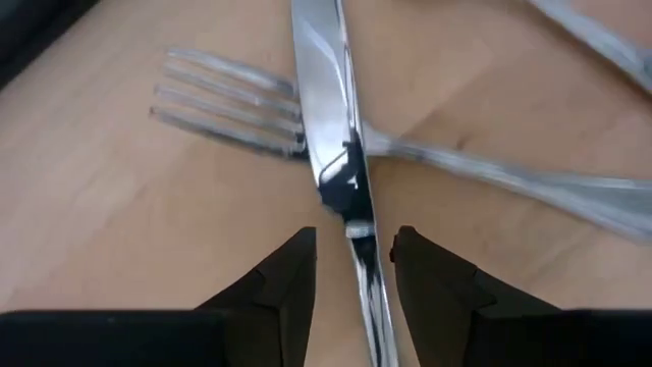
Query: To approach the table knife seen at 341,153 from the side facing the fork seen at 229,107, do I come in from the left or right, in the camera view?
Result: left
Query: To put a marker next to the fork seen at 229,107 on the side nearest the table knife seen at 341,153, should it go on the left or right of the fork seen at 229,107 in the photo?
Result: right
